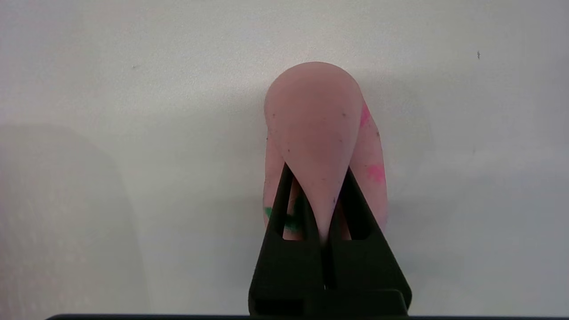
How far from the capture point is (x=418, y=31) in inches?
5.69

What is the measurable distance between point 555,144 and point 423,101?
0.079 metres

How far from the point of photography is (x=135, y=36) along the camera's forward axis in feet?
0.465

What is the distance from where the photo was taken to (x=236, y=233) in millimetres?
161

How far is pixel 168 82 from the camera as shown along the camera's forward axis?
0.146 metres

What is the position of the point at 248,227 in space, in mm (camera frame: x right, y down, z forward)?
(-21, 37, 161)

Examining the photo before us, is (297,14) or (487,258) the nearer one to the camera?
(297,14)

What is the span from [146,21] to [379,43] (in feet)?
0.384

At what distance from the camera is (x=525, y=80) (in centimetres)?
15.0

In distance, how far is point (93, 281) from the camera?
6.48 inches

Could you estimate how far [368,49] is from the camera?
145 mm

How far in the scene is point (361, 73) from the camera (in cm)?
14.7

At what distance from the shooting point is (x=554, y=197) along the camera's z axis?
0.532ft

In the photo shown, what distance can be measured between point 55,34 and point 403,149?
0.186 m

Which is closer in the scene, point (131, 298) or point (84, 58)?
point (84, 58)

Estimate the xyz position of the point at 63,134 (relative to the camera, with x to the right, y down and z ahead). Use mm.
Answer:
(-116, -14, 149)

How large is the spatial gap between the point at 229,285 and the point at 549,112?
0.659 ft

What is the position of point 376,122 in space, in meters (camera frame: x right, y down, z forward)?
(0.049, -0.021, 0.152)

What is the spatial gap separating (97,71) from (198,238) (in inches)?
3.99

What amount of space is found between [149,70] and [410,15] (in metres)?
0.134
